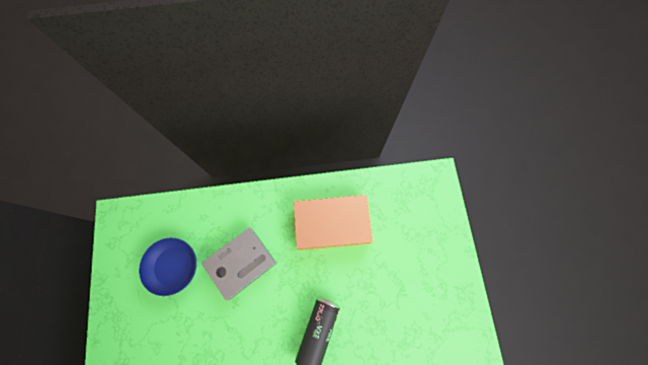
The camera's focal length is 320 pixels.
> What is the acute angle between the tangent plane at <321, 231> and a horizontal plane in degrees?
0 degrees.
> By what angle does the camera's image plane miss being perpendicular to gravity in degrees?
16 degrees.
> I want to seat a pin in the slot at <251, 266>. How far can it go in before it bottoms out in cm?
1.1 cm.
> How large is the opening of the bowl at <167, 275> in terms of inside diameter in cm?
11.8 cm.
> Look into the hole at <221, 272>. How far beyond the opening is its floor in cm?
2.7 cm.
